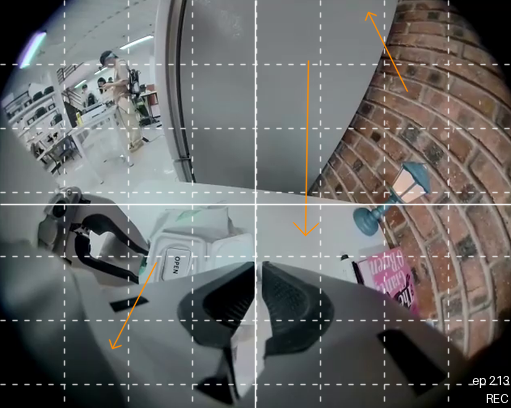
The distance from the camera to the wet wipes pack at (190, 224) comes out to 13.6 centimeters.
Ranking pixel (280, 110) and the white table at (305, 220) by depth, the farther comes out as pixel (280, 110).
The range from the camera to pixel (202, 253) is 12.4 centimeters.
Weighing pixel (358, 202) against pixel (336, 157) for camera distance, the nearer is pixel (358, 202).
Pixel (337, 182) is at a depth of 42.6 centimeters.
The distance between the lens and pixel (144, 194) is 19.5 centimeters.
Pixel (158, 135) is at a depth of 176.0 centimeters.
